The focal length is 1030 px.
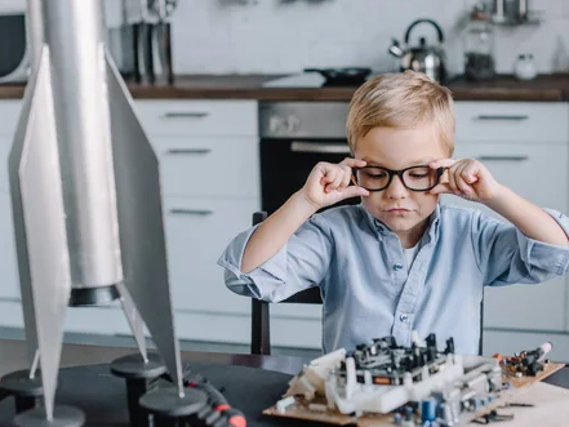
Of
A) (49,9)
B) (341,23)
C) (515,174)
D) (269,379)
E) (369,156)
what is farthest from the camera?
(341,23)

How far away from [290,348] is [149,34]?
4.74ft

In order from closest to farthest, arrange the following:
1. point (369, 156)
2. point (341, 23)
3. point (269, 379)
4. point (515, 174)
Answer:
point (269, 379) < point (369, 156) < point (515, 174) < point (341, 23)

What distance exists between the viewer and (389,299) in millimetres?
1678

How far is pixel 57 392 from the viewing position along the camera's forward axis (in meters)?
1.23

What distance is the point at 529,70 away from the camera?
3892 mm

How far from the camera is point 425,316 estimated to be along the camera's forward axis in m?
1.65

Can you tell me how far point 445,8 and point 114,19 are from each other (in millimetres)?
1452

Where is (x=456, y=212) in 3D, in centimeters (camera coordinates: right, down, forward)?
(29, 0, 172)

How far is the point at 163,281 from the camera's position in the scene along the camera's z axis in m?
1.07

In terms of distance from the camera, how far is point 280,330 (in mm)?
3968

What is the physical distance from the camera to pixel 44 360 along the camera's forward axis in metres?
1.00

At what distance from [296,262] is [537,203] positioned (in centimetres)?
208

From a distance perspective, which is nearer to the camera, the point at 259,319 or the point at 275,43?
the point at 259,319

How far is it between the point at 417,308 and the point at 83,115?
790mm

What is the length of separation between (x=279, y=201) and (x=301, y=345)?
0.58 m

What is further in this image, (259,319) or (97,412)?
(259,319)

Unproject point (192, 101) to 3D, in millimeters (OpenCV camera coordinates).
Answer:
(-338, -415, 3828)

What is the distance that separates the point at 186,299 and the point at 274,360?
2626 mm

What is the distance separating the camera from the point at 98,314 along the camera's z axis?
4225mm

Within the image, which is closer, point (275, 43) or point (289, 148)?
point (289, 148)

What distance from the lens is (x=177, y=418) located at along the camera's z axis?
979mm

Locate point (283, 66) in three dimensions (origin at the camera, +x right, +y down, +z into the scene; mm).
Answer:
(-5, -626, 4396)
